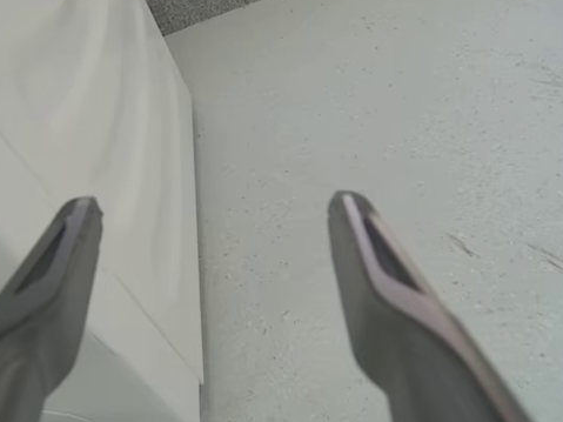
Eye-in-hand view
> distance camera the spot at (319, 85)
72.6 cm
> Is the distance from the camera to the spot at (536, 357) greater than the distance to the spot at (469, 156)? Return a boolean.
false
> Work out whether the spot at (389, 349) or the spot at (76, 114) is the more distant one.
the spot at (76, 114)
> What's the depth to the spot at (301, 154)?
66.0 cm
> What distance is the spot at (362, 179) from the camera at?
61.5 cm
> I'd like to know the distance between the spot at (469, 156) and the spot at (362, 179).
10.6 cm
